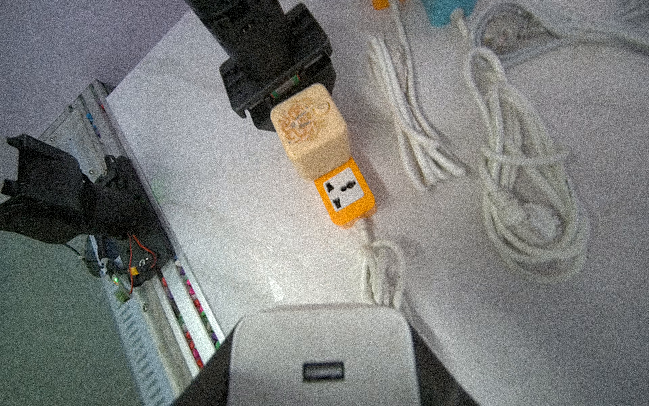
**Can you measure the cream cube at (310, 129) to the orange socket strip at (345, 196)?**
Around 7.0 centimeters.

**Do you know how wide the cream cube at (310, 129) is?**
Around 5.8 centimeters.

